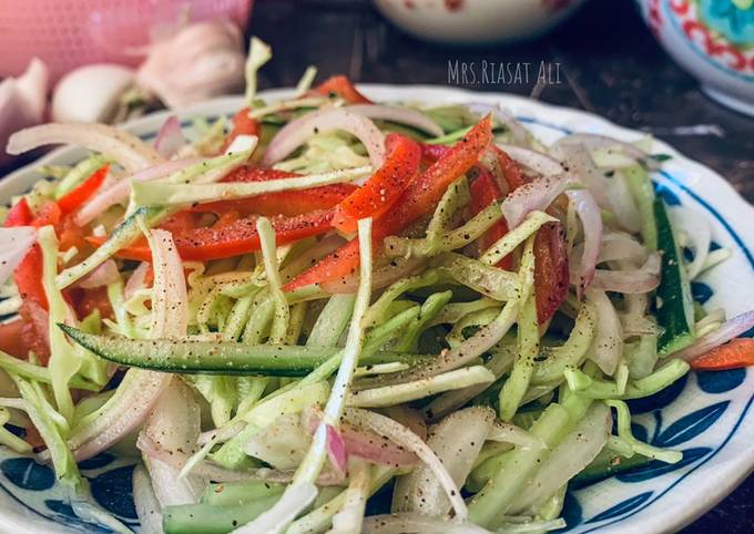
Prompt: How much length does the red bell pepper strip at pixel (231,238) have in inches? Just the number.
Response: 2.6

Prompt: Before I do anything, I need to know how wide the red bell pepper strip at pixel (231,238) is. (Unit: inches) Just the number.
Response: 0.3

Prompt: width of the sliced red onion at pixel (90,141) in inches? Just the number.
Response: 0.3

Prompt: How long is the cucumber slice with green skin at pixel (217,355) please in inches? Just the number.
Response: 3.7

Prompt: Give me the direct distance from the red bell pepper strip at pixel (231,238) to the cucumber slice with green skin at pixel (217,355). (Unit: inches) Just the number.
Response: 1.4

